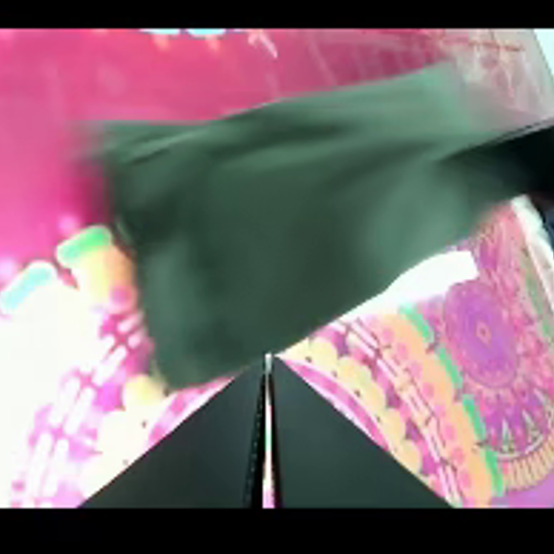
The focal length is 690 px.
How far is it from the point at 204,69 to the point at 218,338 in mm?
272

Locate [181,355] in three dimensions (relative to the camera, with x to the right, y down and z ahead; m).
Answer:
(-0.076, 0.063, 0.547)

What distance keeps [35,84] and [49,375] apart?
23.4 centimetres

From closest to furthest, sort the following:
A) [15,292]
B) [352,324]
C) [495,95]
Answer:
1. [15,292]
2. [352,324]
3. [495,95]

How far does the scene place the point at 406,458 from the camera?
677mm

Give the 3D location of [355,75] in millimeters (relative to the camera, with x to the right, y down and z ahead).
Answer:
(92, -235, 803)

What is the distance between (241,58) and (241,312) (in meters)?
0.287

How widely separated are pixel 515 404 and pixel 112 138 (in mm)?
544

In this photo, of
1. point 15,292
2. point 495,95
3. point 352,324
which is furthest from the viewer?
point 495,95

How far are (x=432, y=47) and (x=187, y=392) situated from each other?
618mm

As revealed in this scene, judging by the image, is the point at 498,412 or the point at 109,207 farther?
the point at 498,412

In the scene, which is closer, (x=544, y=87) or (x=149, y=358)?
(x=149, y=358)

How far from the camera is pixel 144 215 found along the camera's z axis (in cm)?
55.9

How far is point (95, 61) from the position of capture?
1.936 feet

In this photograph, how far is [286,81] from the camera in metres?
0.731

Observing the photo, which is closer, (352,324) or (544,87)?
(352,324)

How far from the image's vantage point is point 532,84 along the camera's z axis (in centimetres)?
105.7

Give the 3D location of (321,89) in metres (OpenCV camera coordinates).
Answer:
(0.049, -0.206, 0.757)

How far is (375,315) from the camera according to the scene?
2.317 ft

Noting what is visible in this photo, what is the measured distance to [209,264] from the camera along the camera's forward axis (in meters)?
0.561

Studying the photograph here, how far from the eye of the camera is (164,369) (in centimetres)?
53.5

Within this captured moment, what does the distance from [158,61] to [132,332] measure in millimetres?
264

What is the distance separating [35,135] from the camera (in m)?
0.532
